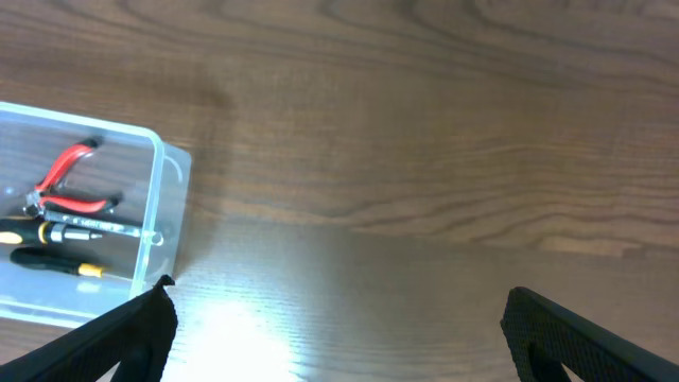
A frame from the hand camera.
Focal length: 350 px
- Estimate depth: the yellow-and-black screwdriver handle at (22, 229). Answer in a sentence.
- The distance between the camera and the yellow-and-black screwdriver handle at (22, 229) comes out to 37.8 cm.
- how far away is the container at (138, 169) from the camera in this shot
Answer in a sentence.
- The distance between the camera and the container at (138, 169) comes out to 40.2 cm.
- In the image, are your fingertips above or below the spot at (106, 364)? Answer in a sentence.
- In the image, the fingertips are above the spot at (106, 364).
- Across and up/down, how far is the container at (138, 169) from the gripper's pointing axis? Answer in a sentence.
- The sideways and vertical offset from the gripper's axis to the container at (138, 169) is 23.4 cm to the left and 7.4 cm down.
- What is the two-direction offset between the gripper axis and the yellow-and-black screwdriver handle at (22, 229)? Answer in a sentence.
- The sideways and vertical offset from the gripper's axis to the yellow-and-black screwdriver handle at (22, 229) is 35.0 cm to the left and 12.6 cm down.
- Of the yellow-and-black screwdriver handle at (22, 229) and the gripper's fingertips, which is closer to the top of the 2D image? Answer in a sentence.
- The yellow-and-black screwdriver handle at (22, 229) is nearer the top of the 2D image than the gripper's fingertips.
